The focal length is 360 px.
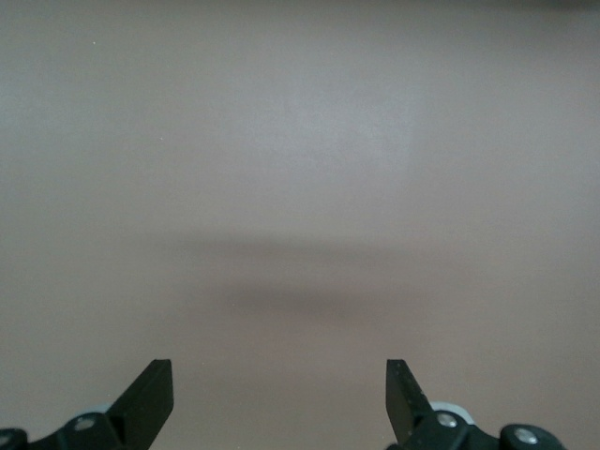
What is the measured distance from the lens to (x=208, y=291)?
59.1 centimetres

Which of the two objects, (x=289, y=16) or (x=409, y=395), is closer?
(x=409, y=395)

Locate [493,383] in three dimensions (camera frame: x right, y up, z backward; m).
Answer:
(0.317, -0.257, -0.598)

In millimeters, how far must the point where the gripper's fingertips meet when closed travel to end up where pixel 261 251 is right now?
420

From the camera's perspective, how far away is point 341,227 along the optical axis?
1.868ft

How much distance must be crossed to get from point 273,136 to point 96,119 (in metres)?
0.28

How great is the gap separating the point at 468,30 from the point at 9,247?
2.587 feet

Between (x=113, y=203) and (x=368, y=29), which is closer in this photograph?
(x=368, y=29)

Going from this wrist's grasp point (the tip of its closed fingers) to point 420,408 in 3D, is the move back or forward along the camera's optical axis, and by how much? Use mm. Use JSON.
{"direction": "back", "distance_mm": 51}

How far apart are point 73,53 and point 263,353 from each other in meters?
0.55

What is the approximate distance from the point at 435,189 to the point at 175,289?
17.40 inches

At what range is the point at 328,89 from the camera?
0.54 meters

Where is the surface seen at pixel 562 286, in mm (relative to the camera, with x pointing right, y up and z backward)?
(413, -91, -571)

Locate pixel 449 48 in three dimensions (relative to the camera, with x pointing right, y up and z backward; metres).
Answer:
(0.214, 0.264, -0.525)

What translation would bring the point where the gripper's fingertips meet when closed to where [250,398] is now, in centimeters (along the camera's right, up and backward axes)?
(-7.8, -22.6, -45.0)

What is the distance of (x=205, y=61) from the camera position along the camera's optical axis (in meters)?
0.54

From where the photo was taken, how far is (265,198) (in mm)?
567

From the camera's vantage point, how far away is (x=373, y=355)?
59.8 centimetres

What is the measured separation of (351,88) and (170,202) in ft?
1.08

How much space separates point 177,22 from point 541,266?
671 millimetres

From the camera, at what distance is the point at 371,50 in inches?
20.84

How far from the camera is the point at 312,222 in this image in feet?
1.87

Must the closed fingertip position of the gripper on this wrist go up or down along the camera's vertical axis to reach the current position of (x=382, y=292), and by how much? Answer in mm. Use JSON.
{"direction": "down", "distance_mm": 40}

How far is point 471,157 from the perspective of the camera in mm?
547
